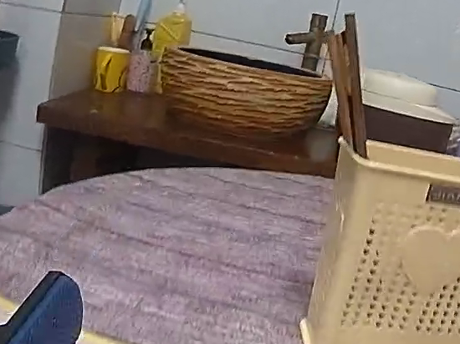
**Work out how far the cream perforated utensil holder is from the camera's viewpoint. [mm]**
319 millimetres

**Work out how far the woven basin is from the camera's viewpoint. [mm]**
979 millimetres

**The woven basin — real length (mm)?**
342 millimetres

**Before I do anything, I need to know how wide the woven basin is. [mm]**
149 millimetres

